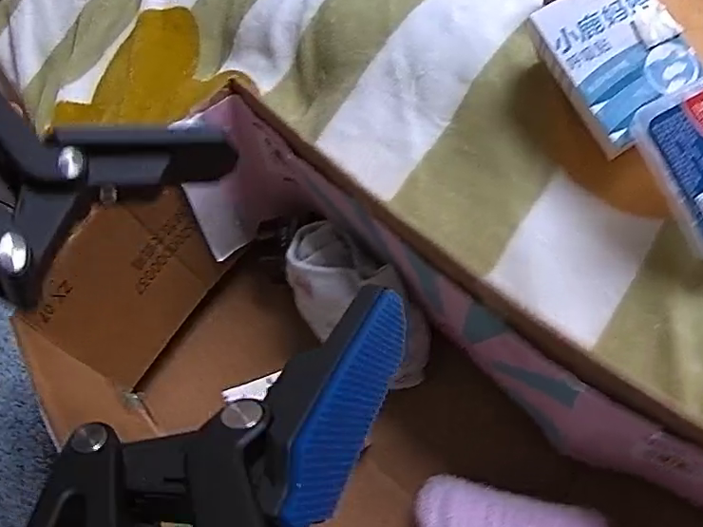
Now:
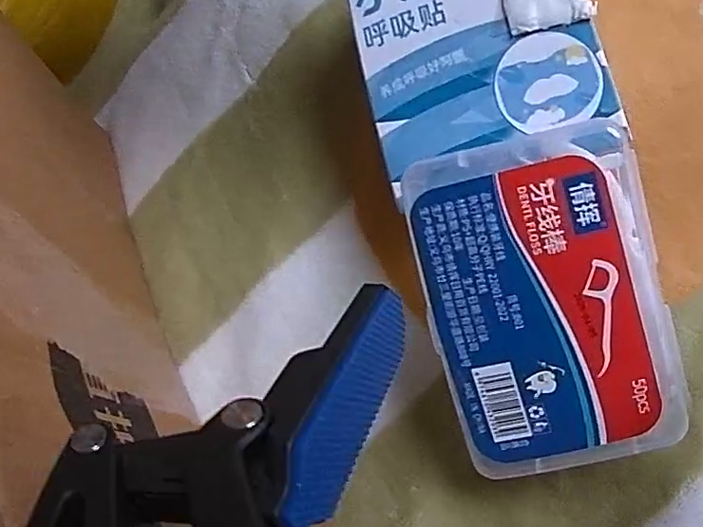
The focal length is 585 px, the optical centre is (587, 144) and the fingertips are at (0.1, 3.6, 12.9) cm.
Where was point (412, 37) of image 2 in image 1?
[596, 59]
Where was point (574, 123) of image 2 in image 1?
[690, 83]
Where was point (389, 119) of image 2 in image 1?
[598, 102]
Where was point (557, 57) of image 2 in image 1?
[672, 55]
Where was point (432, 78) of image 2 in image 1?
[614, 77]
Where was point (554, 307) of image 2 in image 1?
out of view
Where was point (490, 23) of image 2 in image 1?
[634, 44]
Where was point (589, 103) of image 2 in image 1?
[693, 74]
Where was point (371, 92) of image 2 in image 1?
[582, 91]
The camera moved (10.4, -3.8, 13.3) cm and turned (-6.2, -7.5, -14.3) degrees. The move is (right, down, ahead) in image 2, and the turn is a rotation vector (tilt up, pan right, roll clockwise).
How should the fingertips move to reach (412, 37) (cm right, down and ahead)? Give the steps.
Match in image 1: (596, 59)
Lens distortion: small
With the camera's turn undone = (596, 59) rotated by (6.2, 7.5, 14.3) degrees = (703, 7)
Shift in x = 703 - 412 = 291 px
Pixels from centre = 703 - 587 = 116 px
Depth = (focal length * move right - pixels from centre * move ahead) / shift = (585 * 10.4 - 116 * 13.3) / 291 = (6084 - 1542.8) / 291 = 4541.2 / 291 = 15.6 cm
Right of the camera ~ -4.9 cm
Down from the camera ~ -3.0 cm
Offset = (right, down, depth) - fingertips = (-4.9, -3.0, 15.6) - (0.1, 3.6, 12.9) = (-5.0, -6.6, 2.7) cm
Would the fingertips close on that exact spot? no
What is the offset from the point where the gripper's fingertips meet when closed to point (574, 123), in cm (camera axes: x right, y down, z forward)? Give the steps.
Match in image 1: (690, 83)
Lens distortion: small
With the camera's turn undone = (690, 83) rotated by (6.2, 7.5, 14.3) degrees = (794, 54)
Shift in x = 794 - 574 = 220 px
Pixels from centre = 794 - 587 = 207 px
Depth = (focal length * move right - pixels from centre * move ahead) / shift = (585 * 10.4 - 207 * 13.3) / 220 = (6084 - 2753.1) / 220 = 3330.9 / 220 = 15.1 cm
Right of the camera = (x - centre x) * depth / focal length = (574 - 587) * 15.1 / 585 = -0.3 cm
Down from the camera = (y - centre y) * depth / focal length = (123 - 144) * 15.1 / 585 = -0.5 cm
Offset = (right, down, depth) - fingertips = (-0.3, -0.5, 15.1) - (0.1, 3.6, 12.9) = (-0.4, -4.1, 2.2) cm
Would the fingertips close on that exact spot? no
